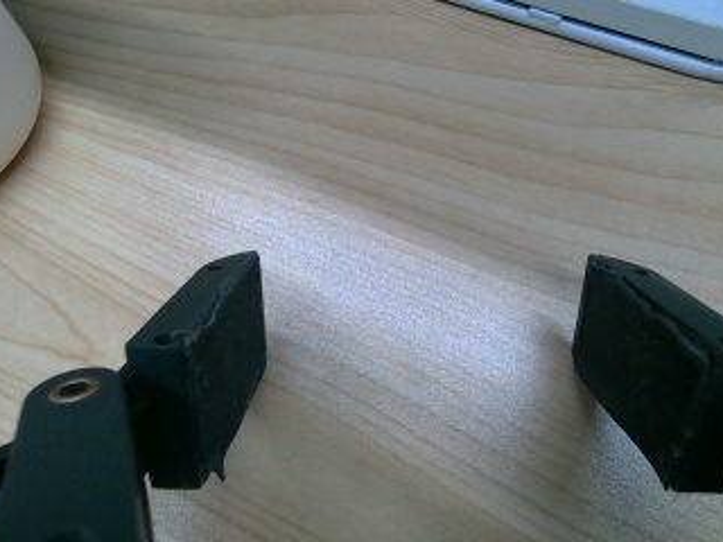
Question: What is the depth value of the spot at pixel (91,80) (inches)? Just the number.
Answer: 5.9

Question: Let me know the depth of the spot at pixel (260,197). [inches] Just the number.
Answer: 5.0

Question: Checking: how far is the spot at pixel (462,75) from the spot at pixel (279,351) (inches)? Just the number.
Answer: 3.8

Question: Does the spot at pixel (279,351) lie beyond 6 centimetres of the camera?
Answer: Yes.

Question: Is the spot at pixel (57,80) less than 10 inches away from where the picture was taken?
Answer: Yes.

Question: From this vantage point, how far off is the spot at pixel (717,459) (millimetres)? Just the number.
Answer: 60

